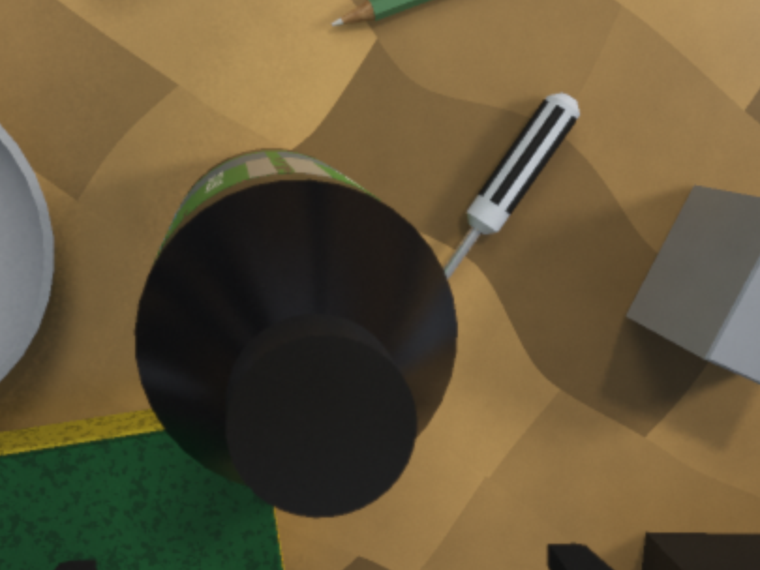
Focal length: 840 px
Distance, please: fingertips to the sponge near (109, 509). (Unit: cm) about 14.7 cm
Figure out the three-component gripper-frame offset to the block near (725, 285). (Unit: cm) right 13.0 cm, up 1.7 cm, forward 11.4 cm
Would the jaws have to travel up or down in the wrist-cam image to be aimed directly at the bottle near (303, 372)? up
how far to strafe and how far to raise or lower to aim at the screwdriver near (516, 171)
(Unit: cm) right 7.5 cm, up 4.9 cm
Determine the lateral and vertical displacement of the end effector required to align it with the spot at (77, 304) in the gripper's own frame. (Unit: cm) left 7.0 cm, up 0.2 cm
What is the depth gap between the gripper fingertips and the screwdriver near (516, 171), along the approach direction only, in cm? about 14.3 cm
